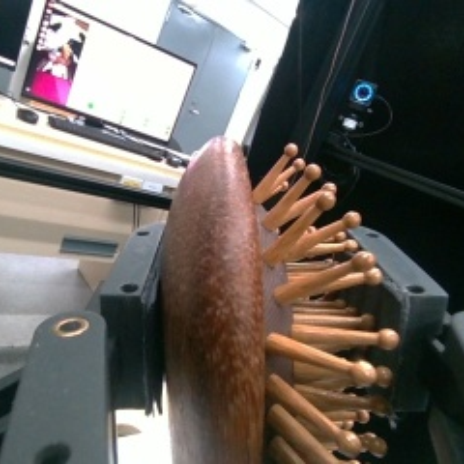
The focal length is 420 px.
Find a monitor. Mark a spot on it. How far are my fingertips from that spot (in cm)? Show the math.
Where the fingertips would meet: at (250, 256), depth ≈ 11.2 cm
Monitor: at (101, 74), depth ≈ 158.8 cm
Forward = object depth − fingertip depth = 158.8 − 11.2 = 147.6 cm
Right of the fingertips ≈ -42.3 cm
Down from the fingertips ≈ -60.4 cm
Straight-line distance = √(forward² + right² + down²) = √(147.6² + (-42.3)² + (-60.4)²) = 165.0 cm
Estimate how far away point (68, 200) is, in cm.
138.4
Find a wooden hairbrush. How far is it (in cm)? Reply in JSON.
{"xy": [258, 319], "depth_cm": 7.3}
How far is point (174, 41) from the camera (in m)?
4.759
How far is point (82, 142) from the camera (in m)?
1.406
